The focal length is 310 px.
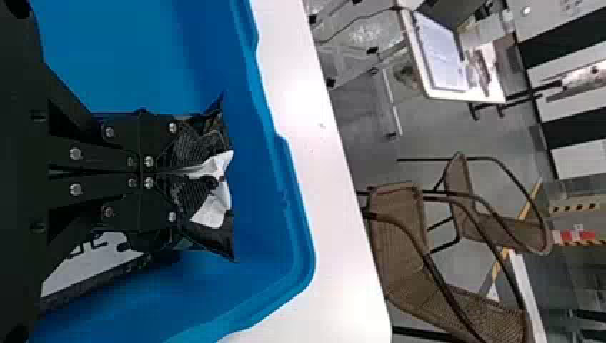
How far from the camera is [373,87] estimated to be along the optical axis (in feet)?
7.01

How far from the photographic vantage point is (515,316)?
3.399 feet

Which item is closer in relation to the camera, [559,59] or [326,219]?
[326,219]

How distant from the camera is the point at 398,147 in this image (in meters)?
2.21

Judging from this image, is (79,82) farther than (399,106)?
No

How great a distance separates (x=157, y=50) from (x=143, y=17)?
0.03m

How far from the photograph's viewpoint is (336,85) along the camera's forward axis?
121.6 cm

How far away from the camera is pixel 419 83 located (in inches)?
35.50

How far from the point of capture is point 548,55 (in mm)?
7860

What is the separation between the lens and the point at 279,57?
1.273 feet

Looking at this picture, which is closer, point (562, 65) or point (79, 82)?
point (79, 82)

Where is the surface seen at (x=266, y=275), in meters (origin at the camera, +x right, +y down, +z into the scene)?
(-0.032, 0.082, 0.241)

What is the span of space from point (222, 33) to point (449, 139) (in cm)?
316.7

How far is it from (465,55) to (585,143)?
29.071ft

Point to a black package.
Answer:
(215, 242)

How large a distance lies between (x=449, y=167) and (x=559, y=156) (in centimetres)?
862.0

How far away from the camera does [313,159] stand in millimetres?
393

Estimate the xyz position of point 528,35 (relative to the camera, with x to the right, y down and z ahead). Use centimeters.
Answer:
(574.9, -353.2, 803.1)
